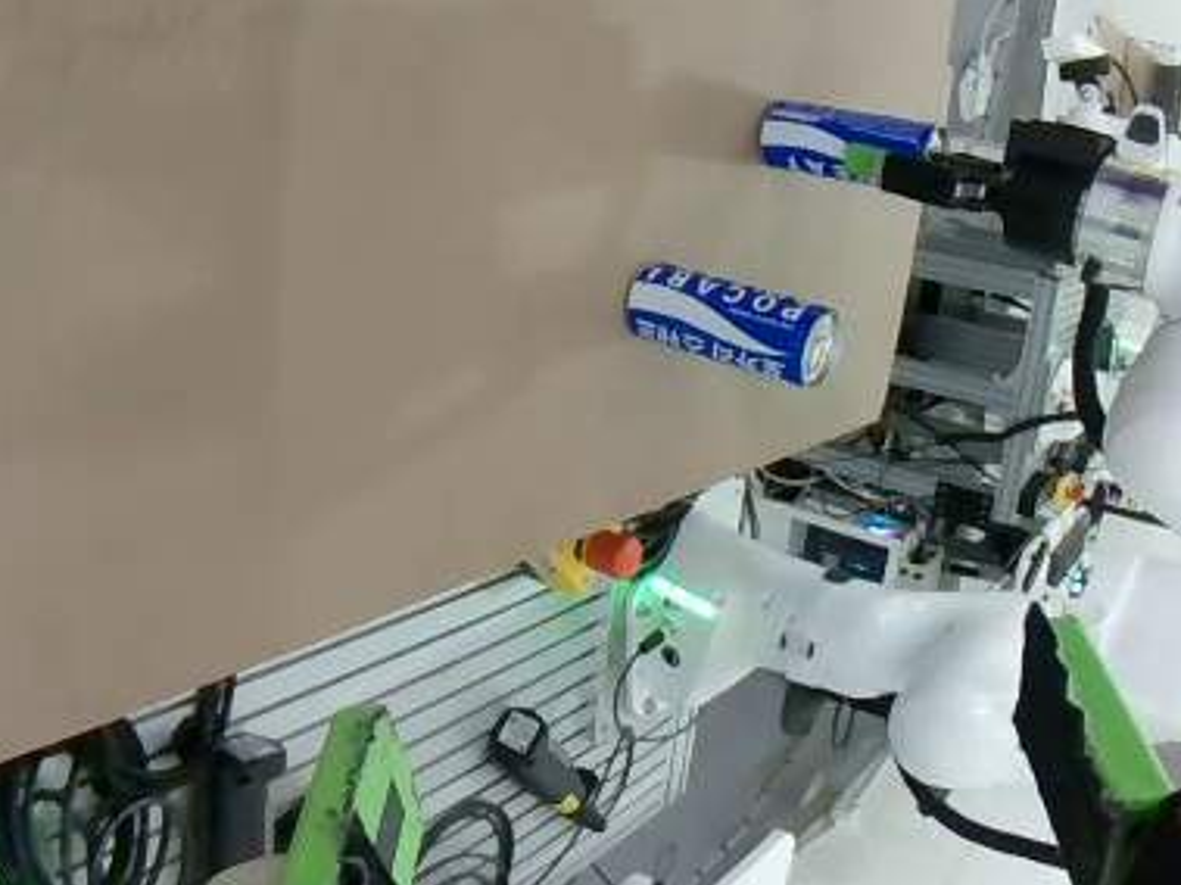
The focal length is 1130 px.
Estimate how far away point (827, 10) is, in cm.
85.7
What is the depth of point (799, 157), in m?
0.805
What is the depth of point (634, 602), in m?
1.076
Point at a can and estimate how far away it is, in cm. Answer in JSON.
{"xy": [755, 328], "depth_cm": 67.6}
